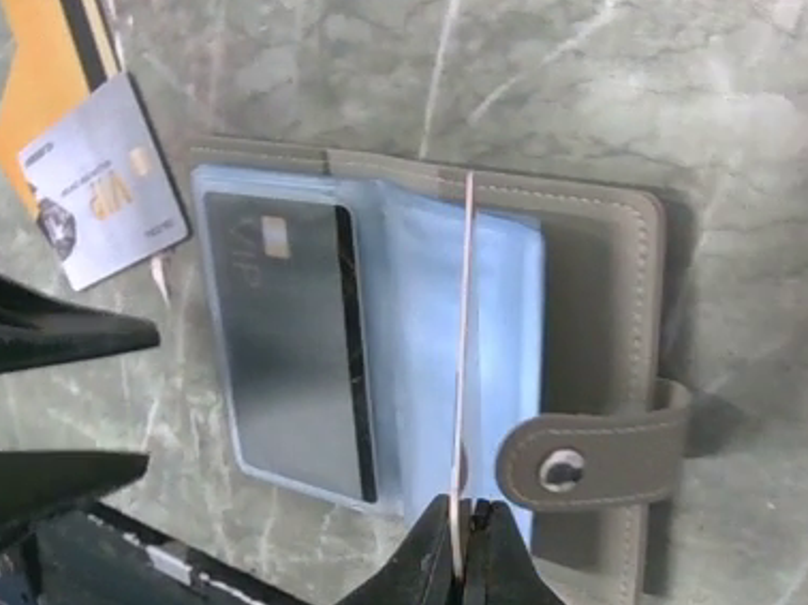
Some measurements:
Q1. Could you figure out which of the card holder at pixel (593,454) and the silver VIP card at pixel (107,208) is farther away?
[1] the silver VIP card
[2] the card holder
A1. 1

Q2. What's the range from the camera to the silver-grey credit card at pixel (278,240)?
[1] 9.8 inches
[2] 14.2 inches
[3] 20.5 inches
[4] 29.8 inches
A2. 1

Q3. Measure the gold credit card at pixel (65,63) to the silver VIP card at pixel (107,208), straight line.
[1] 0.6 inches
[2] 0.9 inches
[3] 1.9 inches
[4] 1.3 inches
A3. 3

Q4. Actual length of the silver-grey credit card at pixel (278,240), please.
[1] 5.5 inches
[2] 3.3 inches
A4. 2

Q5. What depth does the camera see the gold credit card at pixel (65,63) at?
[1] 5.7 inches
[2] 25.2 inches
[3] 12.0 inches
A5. 3

